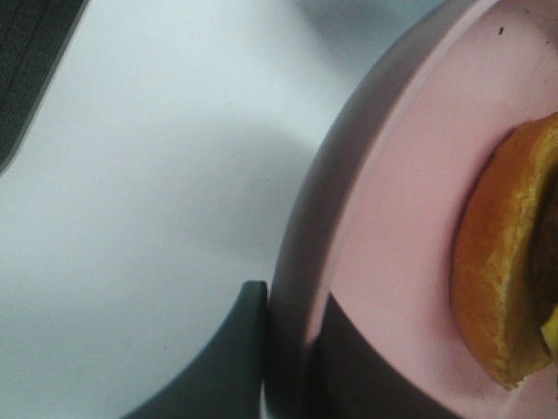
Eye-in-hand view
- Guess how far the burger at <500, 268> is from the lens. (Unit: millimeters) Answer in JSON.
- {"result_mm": 152}
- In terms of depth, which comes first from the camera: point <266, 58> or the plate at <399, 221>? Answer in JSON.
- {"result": "plate at <399, 221>"}
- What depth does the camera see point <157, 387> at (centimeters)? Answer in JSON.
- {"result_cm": 28.7}
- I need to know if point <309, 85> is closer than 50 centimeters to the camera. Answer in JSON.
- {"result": true}
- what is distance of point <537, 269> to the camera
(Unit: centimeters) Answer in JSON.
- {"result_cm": 15.0}
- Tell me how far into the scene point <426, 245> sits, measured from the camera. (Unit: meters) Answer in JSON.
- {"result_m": 0.161}
